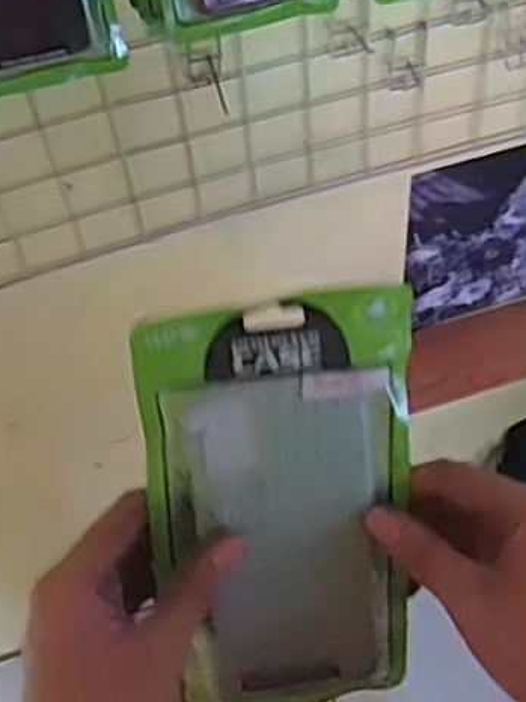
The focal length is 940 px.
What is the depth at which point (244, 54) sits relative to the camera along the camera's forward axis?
2.499ft

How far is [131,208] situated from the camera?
864 mm

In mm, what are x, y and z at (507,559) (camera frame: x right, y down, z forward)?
(100, 84, 394)

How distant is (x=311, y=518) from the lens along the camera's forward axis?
41.2 cm

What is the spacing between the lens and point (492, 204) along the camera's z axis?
1035 millimetres

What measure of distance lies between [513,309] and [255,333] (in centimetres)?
88.9

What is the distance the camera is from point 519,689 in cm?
38.8

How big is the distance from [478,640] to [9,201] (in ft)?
1.884

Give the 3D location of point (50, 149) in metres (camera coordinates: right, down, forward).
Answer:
(-0.178, -0.169, 0.780)

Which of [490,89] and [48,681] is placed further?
[490,89]

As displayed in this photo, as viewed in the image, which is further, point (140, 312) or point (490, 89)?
point (140, 312)

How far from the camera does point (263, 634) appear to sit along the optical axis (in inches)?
17.14

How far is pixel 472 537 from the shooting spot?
399mm

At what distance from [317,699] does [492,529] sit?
123 mm

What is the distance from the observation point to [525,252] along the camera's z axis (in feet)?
3.728

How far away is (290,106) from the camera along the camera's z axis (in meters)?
0.822

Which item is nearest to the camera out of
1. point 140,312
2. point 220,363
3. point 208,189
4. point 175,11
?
point 220,363

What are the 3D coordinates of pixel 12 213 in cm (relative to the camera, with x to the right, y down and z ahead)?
(-21.9, -12.2, 82.3)

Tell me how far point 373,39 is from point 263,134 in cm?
13.1

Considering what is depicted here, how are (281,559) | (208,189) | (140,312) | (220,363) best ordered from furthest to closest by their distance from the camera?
1. (140,312)
2. (208,189)
3. (281,559)
4. (220,363)

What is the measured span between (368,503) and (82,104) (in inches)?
18.59

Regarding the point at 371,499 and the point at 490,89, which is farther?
the point at 490,89

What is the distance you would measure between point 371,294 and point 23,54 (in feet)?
1.003
